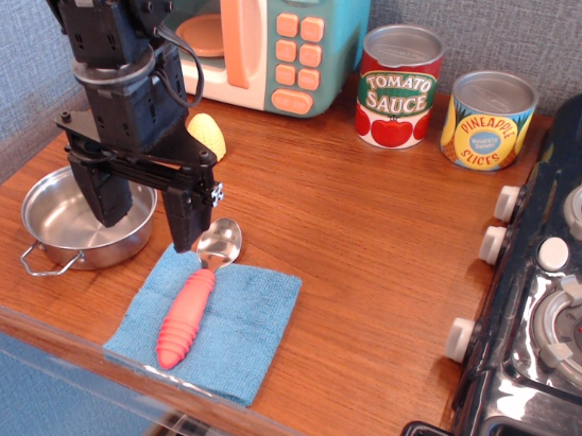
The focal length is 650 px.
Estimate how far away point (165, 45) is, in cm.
32.3
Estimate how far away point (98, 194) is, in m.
0.377
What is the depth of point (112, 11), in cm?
28.4
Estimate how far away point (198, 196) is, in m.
0.341
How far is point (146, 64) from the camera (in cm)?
30.6
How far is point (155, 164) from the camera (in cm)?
35.5
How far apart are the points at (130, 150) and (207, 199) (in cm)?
4.8
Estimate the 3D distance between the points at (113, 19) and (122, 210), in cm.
13.9
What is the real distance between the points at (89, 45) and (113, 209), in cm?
11.7
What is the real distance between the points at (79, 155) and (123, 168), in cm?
2.7
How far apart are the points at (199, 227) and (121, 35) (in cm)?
11.9
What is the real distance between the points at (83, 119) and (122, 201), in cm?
5.8
